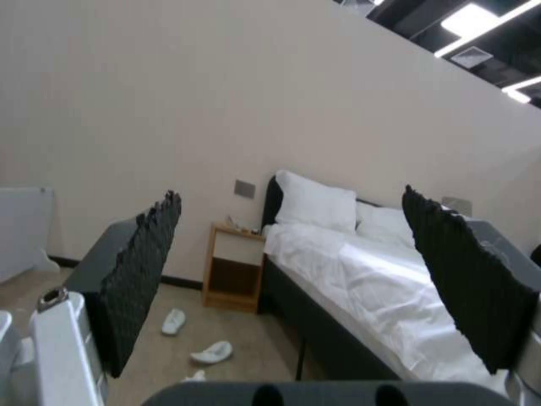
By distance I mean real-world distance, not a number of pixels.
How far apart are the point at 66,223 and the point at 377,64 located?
2.750 meters

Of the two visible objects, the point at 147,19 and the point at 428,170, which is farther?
the point at 428,170

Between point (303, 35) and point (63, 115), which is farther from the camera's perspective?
point (303, 35)

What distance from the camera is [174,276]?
2186 millimetres

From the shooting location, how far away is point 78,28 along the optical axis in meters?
1.914

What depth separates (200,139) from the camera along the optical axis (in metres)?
2.205

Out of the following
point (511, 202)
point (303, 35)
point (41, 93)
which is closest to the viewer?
point (41, 93)

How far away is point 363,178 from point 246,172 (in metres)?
1.129

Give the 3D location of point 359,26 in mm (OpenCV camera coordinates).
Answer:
(807, -1194, 2472)

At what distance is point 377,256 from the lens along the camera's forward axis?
3.902 feet

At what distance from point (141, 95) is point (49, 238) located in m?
1.000

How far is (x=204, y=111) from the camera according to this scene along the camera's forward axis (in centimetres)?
219.5

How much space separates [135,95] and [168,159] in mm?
424

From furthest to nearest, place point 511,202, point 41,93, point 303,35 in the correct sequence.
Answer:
point 511,202 > point 303,35 > point 41,93

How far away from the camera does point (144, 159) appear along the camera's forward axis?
209.1 centimetres

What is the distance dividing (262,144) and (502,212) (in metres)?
2.927

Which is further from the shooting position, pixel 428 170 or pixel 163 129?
pixel 428 170

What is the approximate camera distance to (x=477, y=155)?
2.993 m

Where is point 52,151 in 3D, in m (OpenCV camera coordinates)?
(-1.532, -0.265, 1.917)

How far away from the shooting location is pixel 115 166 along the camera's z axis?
6.680ft

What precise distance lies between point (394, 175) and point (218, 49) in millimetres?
1857

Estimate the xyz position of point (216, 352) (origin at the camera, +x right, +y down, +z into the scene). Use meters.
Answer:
(-0.270, 0.564, 1.375)

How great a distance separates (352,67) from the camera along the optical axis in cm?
248.6
